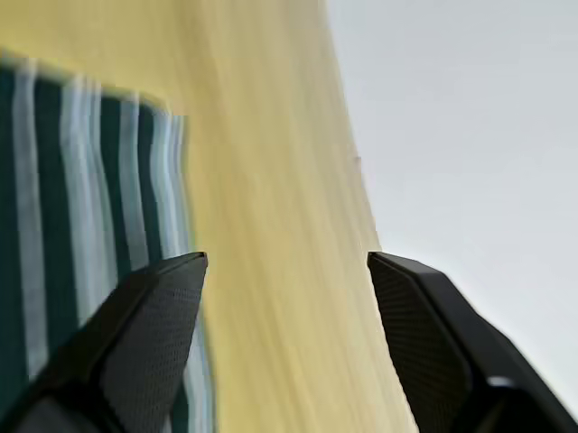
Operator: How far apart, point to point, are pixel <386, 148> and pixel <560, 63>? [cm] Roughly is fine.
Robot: 31
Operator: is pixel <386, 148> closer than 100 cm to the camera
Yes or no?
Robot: yes
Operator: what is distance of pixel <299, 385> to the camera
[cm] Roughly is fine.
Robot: 24
